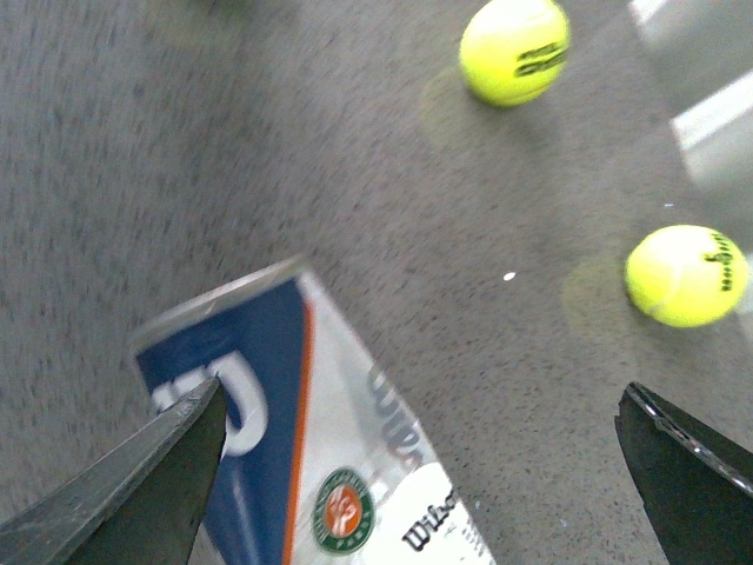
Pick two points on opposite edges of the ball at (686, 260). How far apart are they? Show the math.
Actual size ≈ 6.8 cm
Endpoints: (686, 225), (686, 326)
Apparent size = 326 - 225 = 101 px
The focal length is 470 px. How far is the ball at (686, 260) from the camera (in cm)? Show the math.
Distance from the camera = focal length · actual size / apparent size = 470 · 6.8 / 101 = 31.6 cm
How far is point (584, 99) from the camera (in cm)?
40.0
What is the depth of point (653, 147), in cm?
41.7
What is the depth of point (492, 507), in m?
0.26
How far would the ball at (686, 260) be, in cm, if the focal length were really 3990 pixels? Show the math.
Distance from the camera = focal length · actual size / apparent size = 3990 · 6.8 / 101 = 268.6 cm
